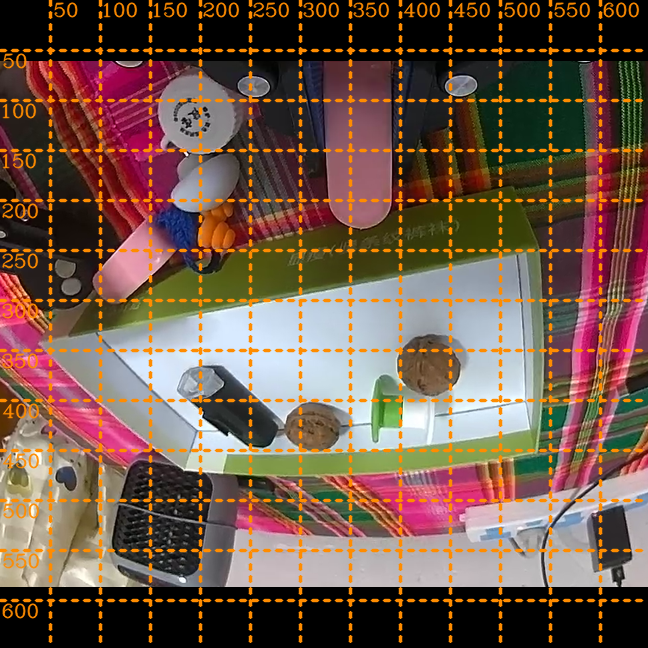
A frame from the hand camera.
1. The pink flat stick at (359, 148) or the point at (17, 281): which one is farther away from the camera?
point at (17, 281)
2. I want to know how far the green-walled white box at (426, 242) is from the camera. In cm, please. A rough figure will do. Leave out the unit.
12
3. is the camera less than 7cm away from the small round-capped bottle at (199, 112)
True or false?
False
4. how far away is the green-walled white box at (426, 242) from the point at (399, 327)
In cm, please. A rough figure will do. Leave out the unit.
7
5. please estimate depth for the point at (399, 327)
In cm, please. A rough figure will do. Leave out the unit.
18
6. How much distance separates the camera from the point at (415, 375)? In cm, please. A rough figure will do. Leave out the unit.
17
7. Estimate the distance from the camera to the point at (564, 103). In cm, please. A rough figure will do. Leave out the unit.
10
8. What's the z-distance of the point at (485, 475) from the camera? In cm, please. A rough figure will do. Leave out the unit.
30
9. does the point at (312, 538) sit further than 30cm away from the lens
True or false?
True
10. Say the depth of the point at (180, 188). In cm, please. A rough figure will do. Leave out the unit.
12
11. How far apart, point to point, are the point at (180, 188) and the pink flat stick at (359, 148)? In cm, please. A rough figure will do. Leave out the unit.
6
